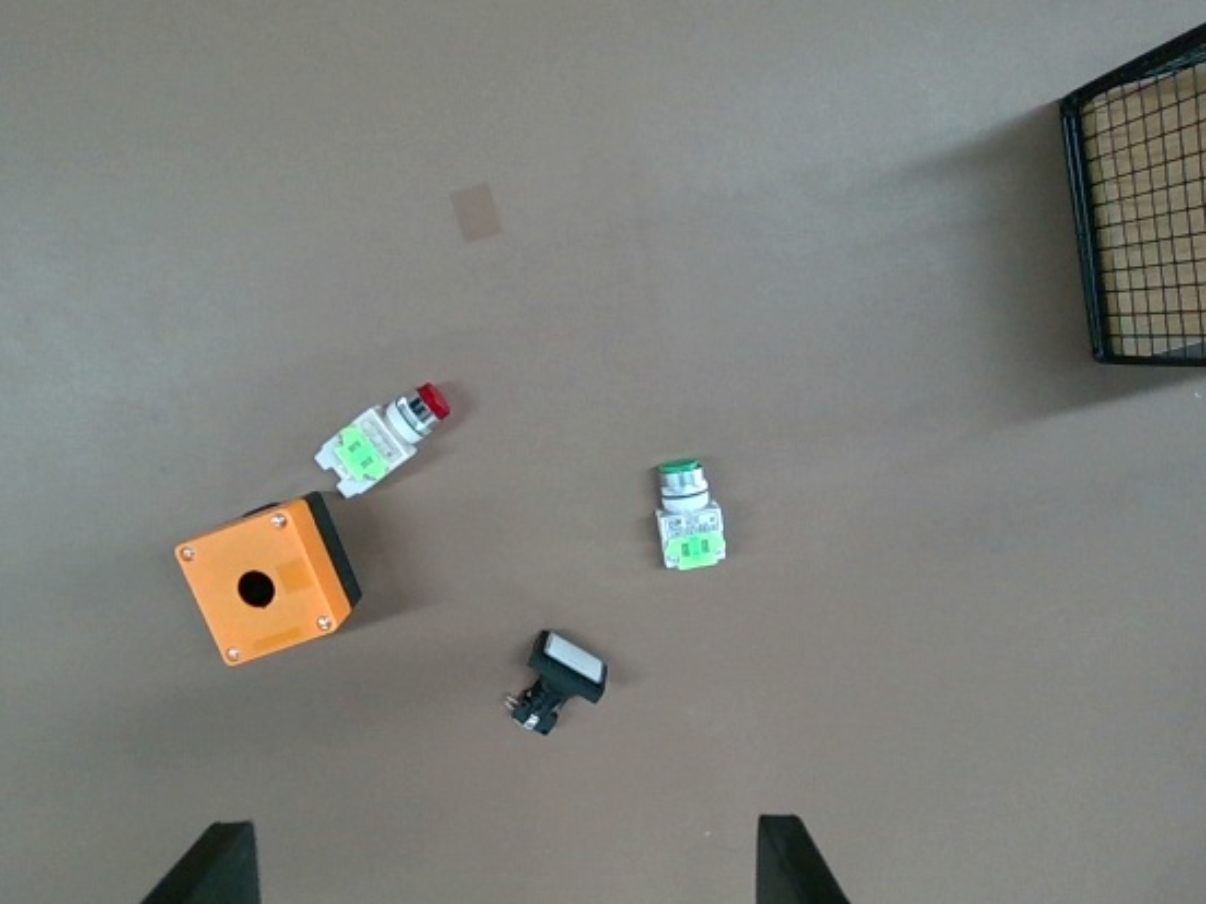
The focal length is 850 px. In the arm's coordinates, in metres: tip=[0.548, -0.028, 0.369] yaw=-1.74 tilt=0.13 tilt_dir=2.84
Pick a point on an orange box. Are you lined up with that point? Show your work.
Orange box: pixel (276, 586)
Where the gripper would land: (559, 490)
Error right in the picture ≈ -0.159 m
Error up in the picture ≈ -0.040 m
Picture right, in the arm's axes = (cos(yaw), sin(yaw)) = (cos(-1.74), sin(-1.74)) = (-0.168, -0.986)
Picture up, in the arm's axes = (-sin(yaw), cos(yaw)) = (0.986, -0.168)
Move = error right × picture right + error up × picture up = -0.159 × (-0.168, -0.986) + (-0.040) × (0.986, -0.168) = (-0.013, 0.163) m
Target = tip + move = (0.548, -0.028) + (-0.013, 0.163) = (0.535, 0.135) m
Distance to move = √((-0.013)² + 0.163²) = 0.164 m
Lined up (within 0.02 m)? 0.164 ≥ 0.02, so no
